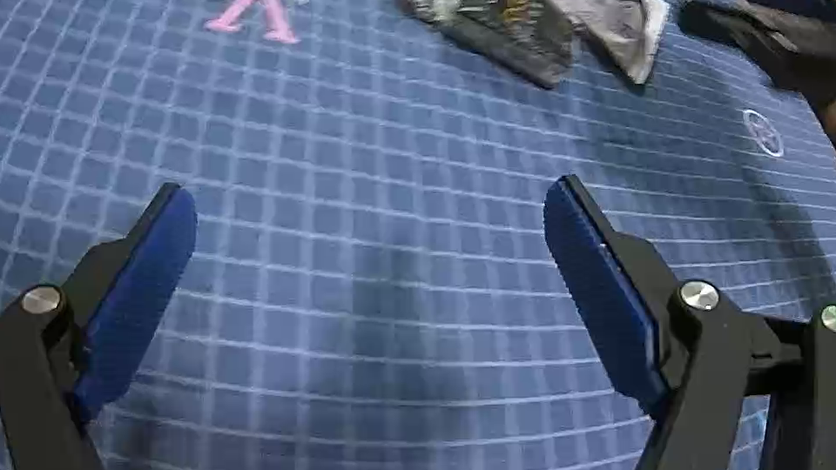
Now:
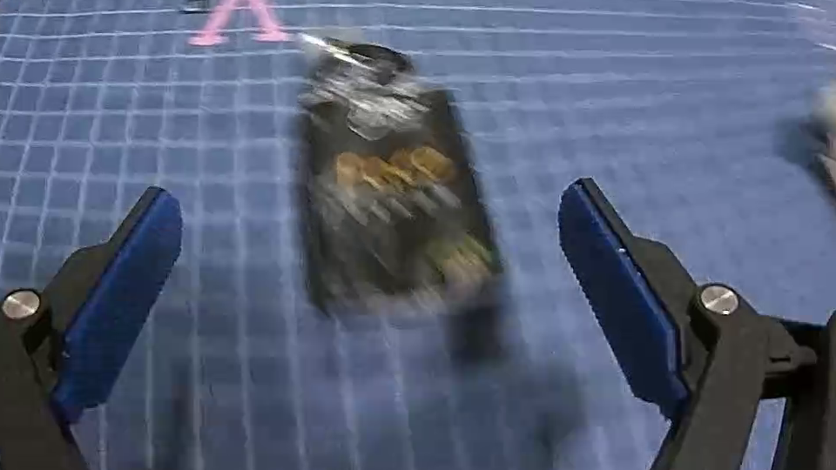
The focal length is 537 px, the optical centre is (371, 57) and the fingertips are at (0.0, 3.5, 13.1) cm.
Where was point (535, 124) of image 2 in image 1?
[502, 164]
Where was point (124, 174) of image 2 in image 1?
[129, 126]
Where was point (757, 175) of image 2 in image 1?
[700, 241]
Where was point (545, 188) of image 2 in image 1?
[503, 220]
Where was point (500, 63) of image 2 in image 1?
[476, 105]
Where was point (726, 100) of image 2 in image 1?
[677, 177]
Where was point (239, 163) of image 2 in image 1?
[237, 140]
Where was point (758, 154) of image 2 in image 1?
[702, 224]
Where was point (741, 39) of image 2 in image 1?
[698, 130]
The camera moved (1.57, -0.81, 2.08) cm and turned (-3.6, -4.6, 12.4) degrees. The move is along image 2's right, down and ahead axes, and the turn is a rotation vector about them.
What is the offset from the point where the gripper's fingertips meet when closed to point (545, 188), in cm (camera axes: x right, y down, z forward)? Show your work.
In image 1: (503, 220)
Lens distortion: small
Without the rotation = (503, 220) rotated by (3.6, 4.6, -12.4) degrees = (576, 151)
Shift in y = 151 − 188 = -37 px
Pixels from centre = 151 − 57 = 94 px
Depth = (focal length × move down − pixels from centre × move ahead) ÷ shift = (537 × (-0.81) − 94 × 2.08) ÷ (-37) = (-434.97 − 195.52) ÷ (-37) = -630.49 ÷ (-37) = 17.0 cm
Right of the camera ≈ 5.9 cm
Down from the camera ≈ 4.4 cm
From the fingertips = (right, down, depth) − fingertips = (5.9, 4.4, 17.0) − (0.0, 3.5, 13.1) = (5.9, 0.9, 3.9) cm
Between the fingers? no
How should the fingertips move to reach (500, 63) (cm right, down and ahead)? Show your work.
In image 1: (476, 105)
Lens distortion: small
Without the rotation = (476, 105) rotated by (3.6, 4.6, -12.4) degrees = (525, 43)
Shift in x = 525 − 500 = 25 px
Pixels from centre = 525 − 371 = 154 px
Depth = (focal length × move right − pixels from centre × move ahead) ÷ shift = (537 × 1.57 − 154 × 2.08) ÷ 25 = (843.09 − 320.32) ÷ 25 = 522.77 ÷ 25 = 20.9 cm
Right of the camera = (x − centre x) × depth ÷ focal length = (500 − 371) × 20.9 ÷ 537 = 5.0 cm
Down from the camera = (y − centre y) × depth ÷ focal length = (63 − 57) × 20.9 ÷ 537 = 0.2 cm
From the fingertips = (right, down, depth) − fingertips = (5.0, 0.2, 20.9) − (0.0, 3.5, 13.1) = (5.0, -3.3, 7.8) cm
Between the fingers? no
